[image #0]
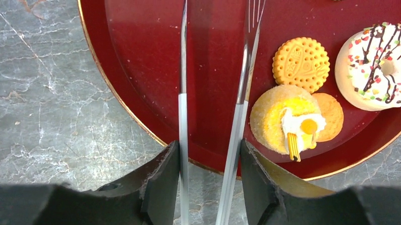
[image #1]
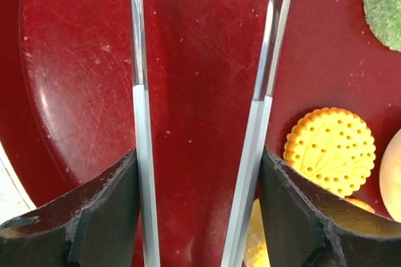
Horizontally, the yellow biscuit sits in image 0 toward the right.
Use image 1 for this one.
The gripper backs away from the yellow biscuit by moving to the left.
